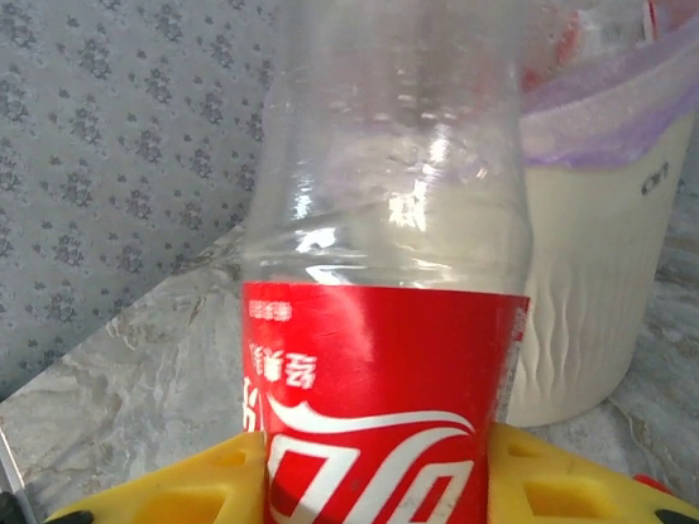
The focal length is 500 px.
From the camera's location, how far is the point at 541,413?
0.401 m

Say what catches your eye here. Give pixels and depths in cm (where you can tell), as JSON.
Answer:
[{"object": "cream bin", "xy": [599, 296], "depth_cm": 30.8}, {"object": "clear bottle", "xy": [384, 220]}]

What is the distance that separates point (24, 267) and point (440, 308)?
75.2 cm

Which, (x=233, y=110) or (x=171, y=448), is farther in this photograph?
(x=233, y=110)

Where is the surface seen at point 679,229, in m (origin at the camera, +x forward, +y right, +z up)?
(0.529, 0.365, 0.036)

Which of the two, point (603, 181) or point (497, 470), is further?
point (603, 181)

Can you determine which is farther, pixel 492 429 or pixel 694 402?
pixel 694 402

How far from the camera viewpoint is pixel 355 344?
0.066m

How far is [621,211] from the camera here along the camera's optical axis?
261mm

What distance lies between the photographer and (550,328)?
318 millimetres

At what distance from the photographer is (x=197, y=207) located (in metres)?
0.819

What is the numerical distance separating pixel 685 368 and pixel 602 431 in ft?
0.318

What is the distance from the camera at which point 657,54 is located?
212 millimetres

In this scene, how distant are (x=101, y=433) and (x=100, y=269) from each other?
0.274m

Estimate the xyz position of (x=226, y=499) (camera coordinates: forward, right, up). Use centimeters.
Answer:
(6.7, -1.7, -3.3)

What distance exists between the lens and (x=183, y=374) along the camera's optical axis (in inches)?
23.22

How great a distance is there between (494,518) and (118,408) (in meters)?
0.609

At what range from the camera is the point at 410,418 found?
6.6 centimetres
